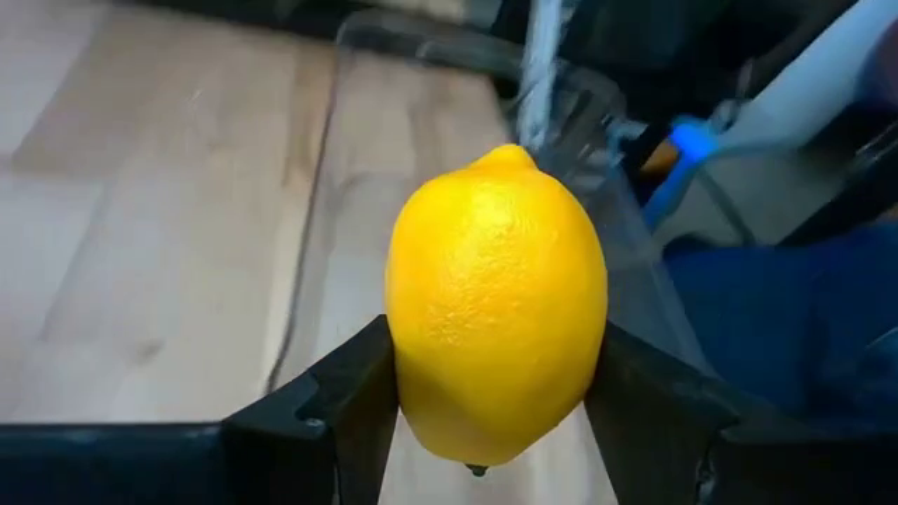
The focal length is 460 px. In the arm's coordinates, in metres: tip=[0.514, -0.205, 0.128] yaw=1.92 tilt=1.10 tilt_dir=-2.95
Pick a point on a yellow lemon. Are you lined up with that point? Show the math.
Yellow lemon: pixel (494, 303)
Spot straight below the gripper: (494, 336)
Offset right in the image ≈ -0.010 m
Offset up in the image ≈ -0.010 m (measured in the arm's xy plane; from this camera angle, the point appears above the landing spot)
Image right, in the arm's axes = (cos(yaw), sin(yaw)) = (cos(1.92), sin(1.92)) = (-0.342, 0.940)
Image up, in the arm's axes = (-sin(yaw), cos(yaw)) = (-0.940, -0.342)
Move = offset right * image right + offset up * image up = -0.010 * (-0.342, 0.940) + (-0.010) * (-0.940, -0.342) = (0.013, -0.006) m
Goal = tip + move = (0.514, -0.205) + (0.013, -0.006) = (0.527, -0.211) m
Length of the move = sqrt(0.013^2 + (-0.006)^2) = 0.014 m
Lined up (within 0.02 m)? 0.014 < 0.02, so yes
